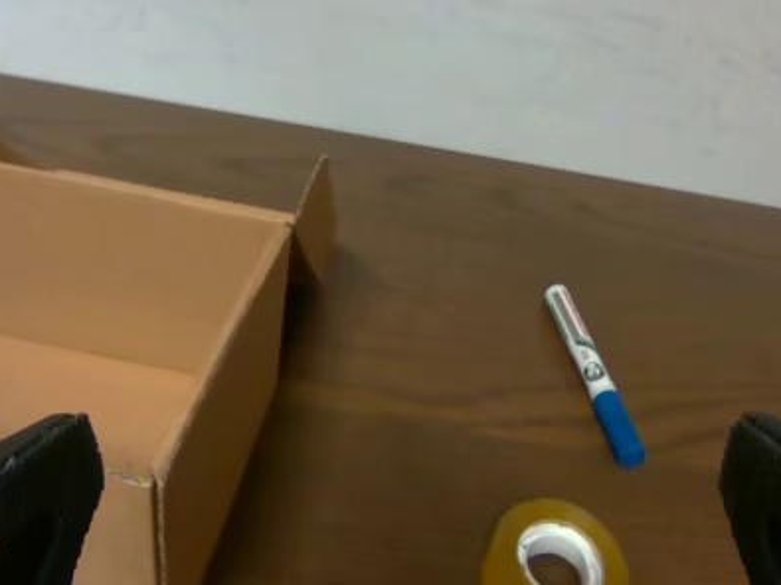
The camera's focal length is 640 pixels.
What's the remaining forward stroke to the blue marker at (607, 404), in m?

about 0.197 m

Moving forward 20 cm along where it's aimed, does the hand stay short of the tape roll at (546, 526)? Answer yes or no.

no

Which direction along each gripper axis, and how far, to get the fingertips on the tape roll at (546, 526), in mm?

right by 59 mm; down by 152 mm; forward by 118 mm

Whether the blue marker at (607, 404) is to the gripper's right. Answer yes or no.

yes

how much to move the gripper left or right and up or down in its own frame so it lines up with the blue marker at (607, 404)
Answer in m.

right by 0.107 m; down by 0.154 m

